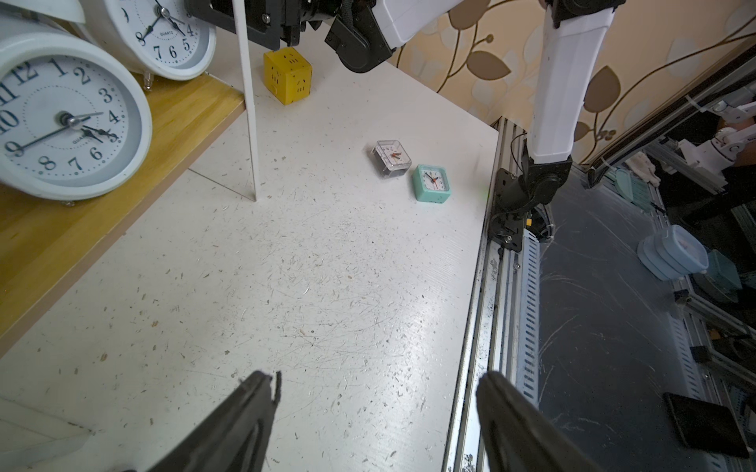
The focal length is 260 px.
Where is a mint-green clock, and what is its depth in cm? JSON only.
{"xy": [431, 185], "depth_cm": 47.5}
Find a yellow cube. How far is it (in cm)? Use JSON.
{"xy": [287, 74], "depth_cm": 43.8}
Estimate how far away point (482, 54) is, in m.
0.648
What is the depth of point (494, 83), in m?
0.683
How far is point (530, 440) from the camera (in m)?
0.064
